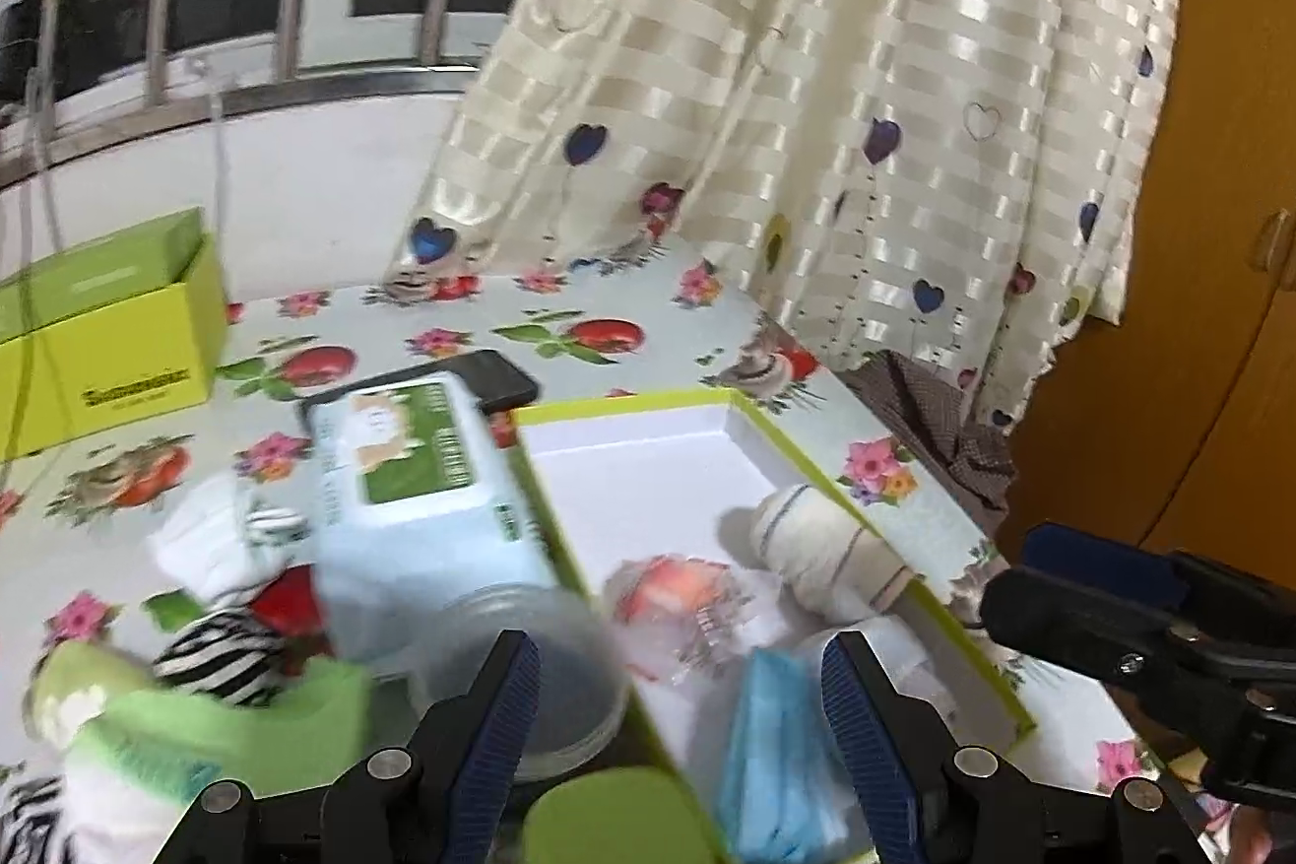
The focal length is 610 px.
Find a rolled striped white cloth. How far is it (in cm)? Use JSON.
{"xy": [828, 549], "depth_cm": 26.9}
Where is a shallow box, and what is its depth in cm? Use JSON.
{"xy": [641, 460], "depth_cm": 37.2}
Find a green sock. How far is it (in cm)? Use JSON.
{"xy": [218, 716], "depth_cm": 16.0}
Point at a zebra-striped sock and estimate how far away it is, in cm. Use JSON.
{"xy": [218, 657], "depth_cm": 18.0}
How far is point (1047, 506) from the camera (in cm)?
92.2
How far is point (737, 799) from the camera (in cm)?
18.1
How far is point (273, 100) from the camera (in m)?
0.369
